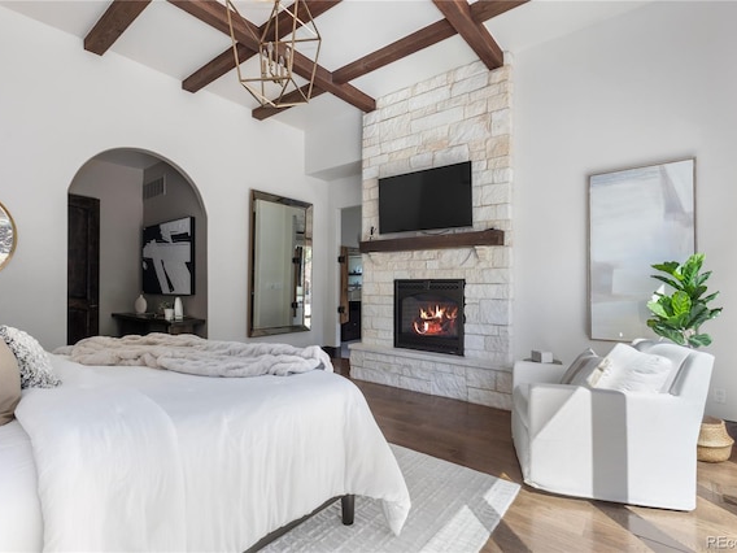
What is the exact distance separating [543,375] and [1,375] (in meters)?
2.81

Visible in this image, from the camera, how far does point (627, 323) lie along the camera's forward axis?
311 centimetres

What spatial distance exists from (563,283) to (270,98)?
3.81 meters

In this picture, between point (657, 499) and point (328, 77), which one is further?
point (328, 77)

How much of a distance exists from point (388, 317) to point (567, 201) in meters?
2.19

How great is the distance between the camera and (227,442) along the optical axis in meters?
1.28

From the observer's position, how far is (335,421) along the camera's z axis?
162 centimetres

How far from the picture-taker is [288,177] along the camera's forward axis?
17.7 feet

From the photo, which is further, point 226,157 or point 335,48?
point 226,157

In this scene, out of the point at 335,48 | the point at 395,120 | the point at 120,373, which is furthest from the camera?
the point at 395,120

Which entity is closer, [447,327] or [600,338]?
[600,338]

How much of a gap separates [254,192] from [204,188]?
2.09ft

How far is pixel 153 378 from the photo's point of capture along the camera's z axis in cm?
174

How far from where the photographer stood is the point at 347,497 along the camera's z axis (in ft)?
5.86

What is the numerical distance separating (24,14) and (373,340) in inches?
169

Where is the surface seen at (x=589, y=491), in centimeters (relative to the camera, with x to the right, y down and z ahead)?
(114, 110, 200)

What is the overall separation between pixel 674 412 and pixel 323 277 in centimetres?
463

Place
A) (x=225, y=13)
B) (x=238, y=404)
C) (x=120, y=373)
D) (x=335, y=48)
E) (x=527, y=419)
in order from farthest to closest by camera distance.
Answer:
1. (x=335, y=48)
2. (x=225, y=13)
3. (x=527, y=419)
4. (x=120, y=373)
5. (x=238, y=404)

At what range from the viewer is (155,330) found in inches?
189

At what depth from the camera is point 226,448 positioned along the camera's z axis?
1271 millimetres

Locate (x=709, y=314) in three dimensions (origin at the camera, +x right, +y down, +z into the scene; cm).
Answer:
(215, 24, 245)

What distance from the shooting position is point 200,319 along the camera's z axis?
4.56 metres

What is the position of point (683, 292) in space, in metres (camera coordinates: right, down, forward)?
(2.05, 0.11, 2.53)
